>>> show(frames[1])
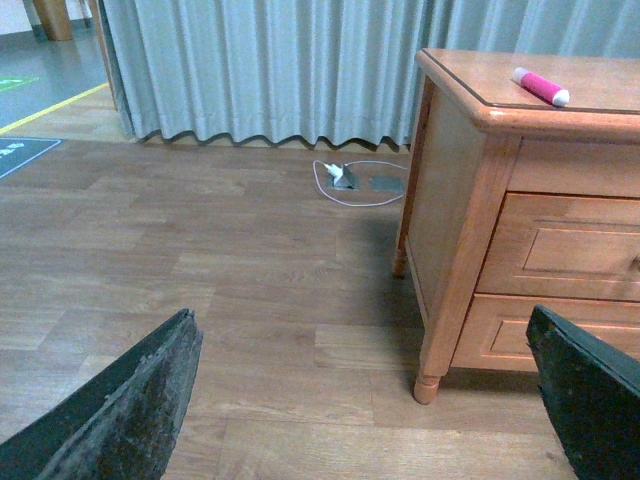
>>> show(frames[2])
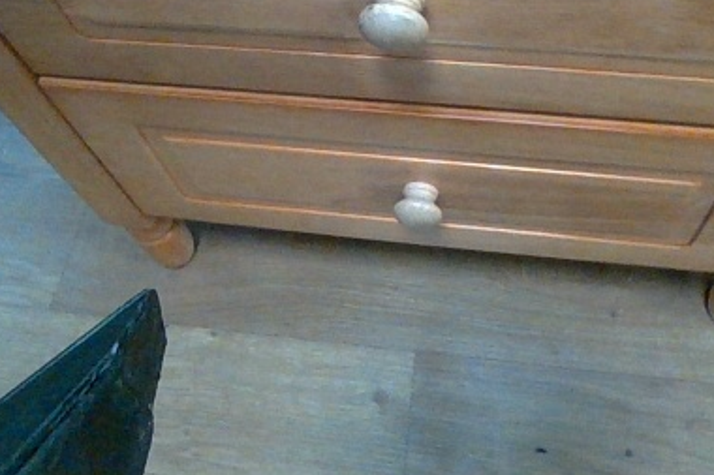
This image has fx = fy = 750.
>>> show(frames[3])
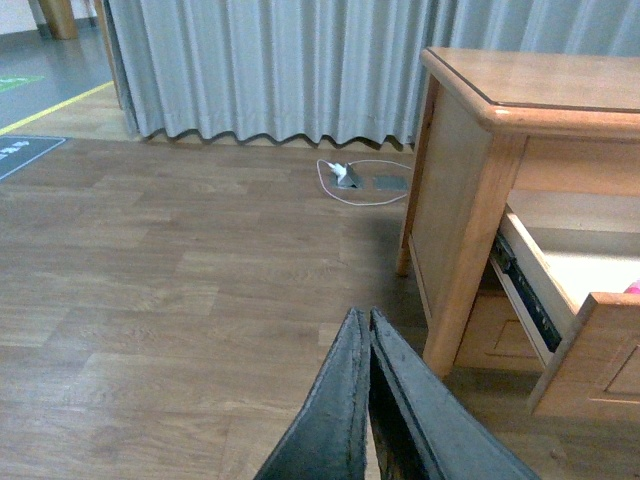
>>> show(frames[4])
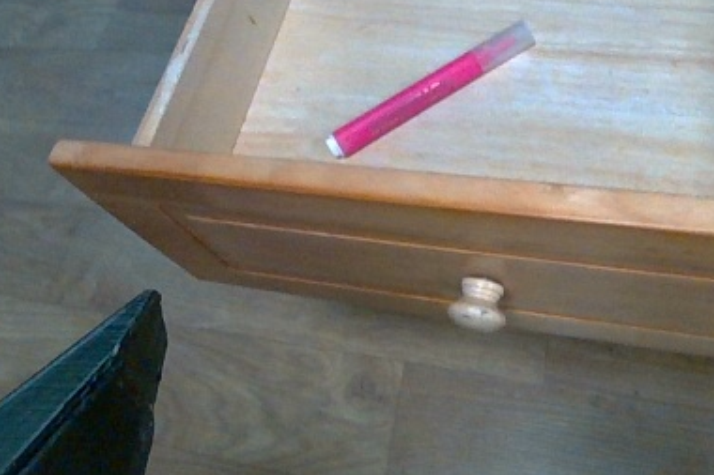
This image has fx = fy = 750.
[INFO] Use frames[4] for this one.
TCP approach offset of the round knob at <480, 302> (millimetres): 162
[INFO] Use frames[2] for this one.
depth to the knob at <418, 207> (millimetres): 378
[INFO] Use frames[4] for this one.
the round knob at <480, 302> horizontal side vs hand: right
